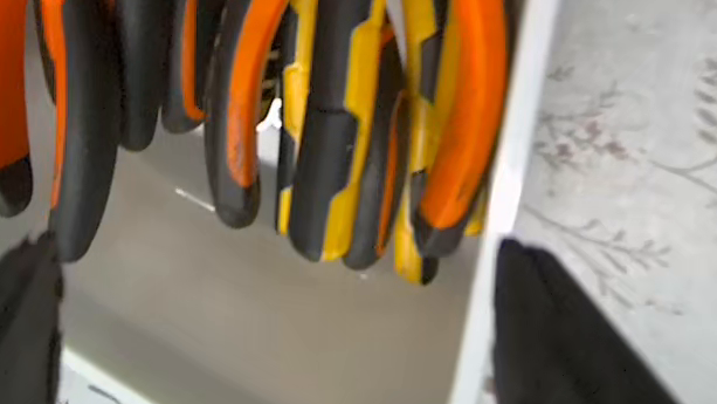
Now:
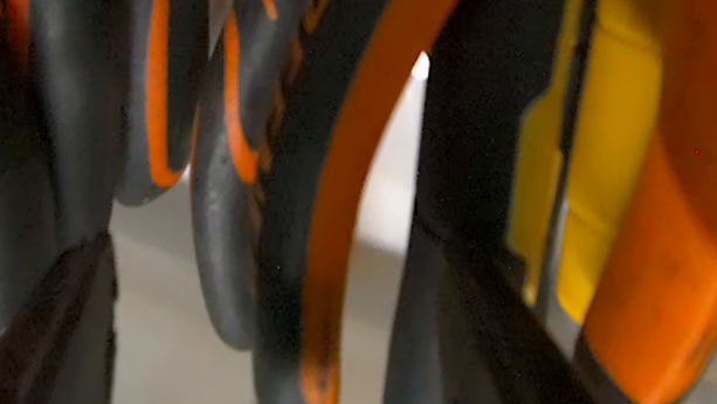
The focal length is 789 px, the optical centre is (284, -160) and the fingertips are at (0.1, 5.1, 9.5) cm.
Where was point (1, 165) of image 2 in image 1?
[95, 59]
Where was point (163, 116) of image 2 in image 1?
[192, 67]
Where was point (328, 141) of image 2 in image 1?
[244, 36]
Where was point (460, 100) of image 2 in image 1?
[322, 25]
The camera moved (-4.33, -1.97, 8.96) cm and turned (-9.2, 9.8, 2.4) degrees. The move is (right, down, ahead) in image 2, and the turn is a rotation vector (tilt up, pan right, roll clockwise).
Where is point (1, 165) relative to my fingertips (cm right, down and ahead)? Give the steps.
In image 1: (95, 59)
Lens distortion: small
Without the rotation = (95, 59) rotated by (9.2, -9.8, -2.4) degrees = (-39, -54)
Shift in y = -54 − 165 = -219 px
Pixels from centre = -54 − (-160) = 106 px
Depth = (focal length × move down − pixels from centre × move ahead) ÷ shift = (789 × (-1.97) − 106 × 8.96) ÷ (-219) = (-1554.33 − 949.76) ÷ (-219) = -2504.09 ÷ (-219) = 11.4 cm
Right of the camera ≈ -4.1 cm
Down from the camera ≈ 4.4 cm
From the fingertips = (right, down, depth) − fingertips = (-4.1, 4.4, 11.4) − (0.1, 5.1, 9.5) = (-4.2, -0.7, 1.9) cm
Would the fingertips close on that exact spot? no
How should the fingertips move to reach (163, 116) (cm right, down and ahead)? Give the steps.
In image 1: (192, 67)
Lens distortion: small
Without the rotation = (192, 67) rotated by (9.2, -9.8, -2.4) degrees = (63, -54)
Shift in y = -54 − 116 = -170 px
Pixels from centre = -54 − (-160) = 106 px
Depth = (focal length × move down − pixels from centre × move ahead) ÷ shift = (789 × (-1.97) − 106 × 8.96) ÷ (-170) = (-1554.33 − 949.76) ÷ (-170) = -2504.09 ÷ (-170) = 14.7 cm
Right of the camera ≈ -2.3 cm
Down from the camera ≈ 4.8 cm
From the fingertips = (right, down, depth) − fingertips = (-2.3, 4.8, 14.7) − (0.1, 5.1, 9.5) = (-2.4, -0.3, 5.2) cm
Would the fingertips close on that exact spot? no
